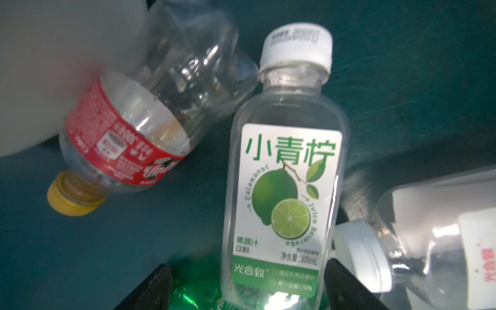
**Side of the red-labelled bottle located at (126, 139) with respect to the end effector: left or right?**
Left

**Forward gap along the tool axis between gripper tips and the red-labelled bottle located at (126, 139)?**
2.2 cm

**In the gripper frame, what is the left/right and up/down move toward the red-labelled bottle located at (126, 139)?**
Left 5.8 cm, up 6.0 cm

